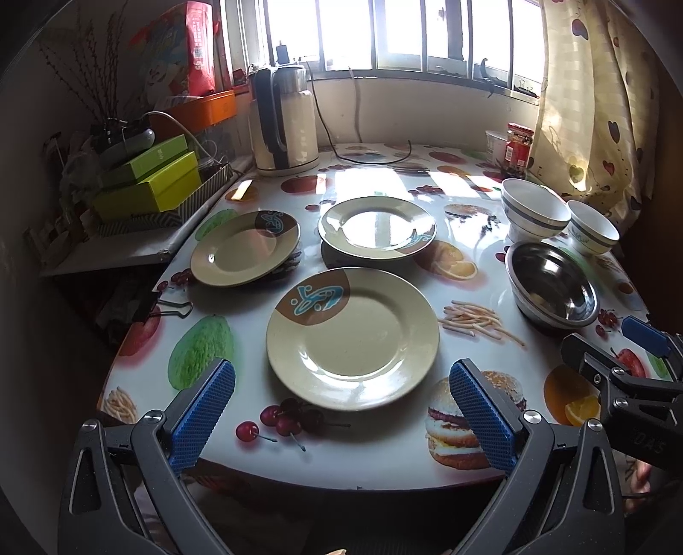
From where this photo was taken, how far away is point (378, 494), in mm? Just the number.
138
From where this photo was taken, how far away is point (381, 109), in mm? Just the number.
605
From where this photo was taken, how far away is point (554, 238), in mm? Just the number.
317
From where this photo was taken, how far away is point (207, 405), in mm? Just the number.
81
